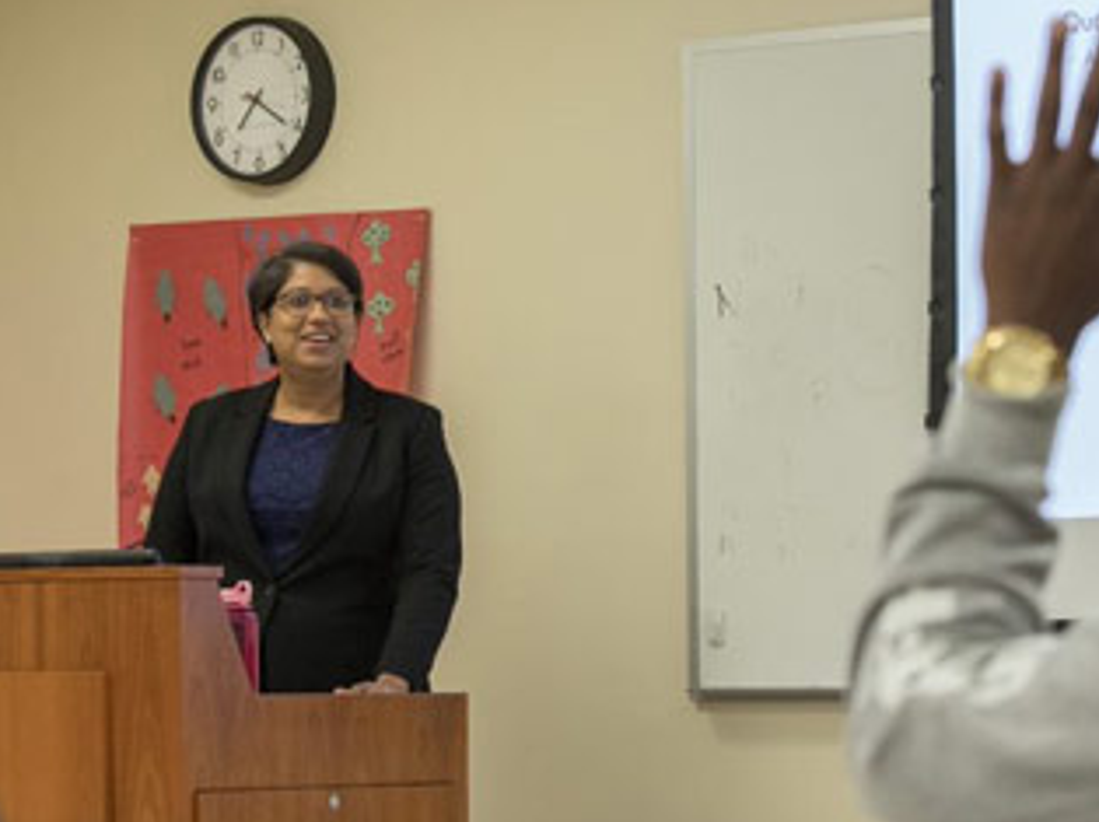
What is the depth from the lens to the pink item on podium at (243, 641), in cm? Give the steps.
Edge pixels: (233, 584), (259, 690)
True size across the view ≈ 18.8 cm
Size in pixels = √((259 − 233)² + (690 − 584)²) = 109 px
Focal length ≈ 3450 px
Depth = focal length × true size / size in pixels = 3450 × 18.8 / 109 = 595.0 cm
